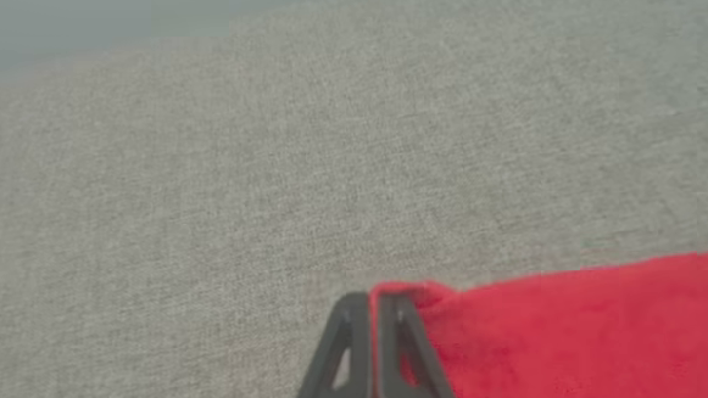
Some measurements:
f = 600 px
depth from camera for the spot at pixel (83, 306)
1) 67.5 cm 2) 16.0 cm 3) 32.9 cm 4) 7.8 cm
2) 16.0 cm
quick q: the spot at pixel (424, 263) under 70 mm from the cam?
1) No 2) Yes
1) No
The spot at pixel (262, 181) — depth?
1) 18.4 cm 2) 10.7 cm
1) 18.4 cm
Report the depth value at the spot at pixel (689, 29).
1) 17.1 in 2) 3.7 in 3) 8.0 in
3) 8.0 in
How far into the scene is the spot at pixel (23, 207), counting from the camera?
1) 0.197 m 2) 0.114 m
1) 0.197 m
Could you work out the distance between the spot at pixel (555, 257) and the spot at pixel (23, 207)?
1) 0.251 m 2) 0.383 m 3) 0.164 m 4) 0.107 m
3) 0.164 m
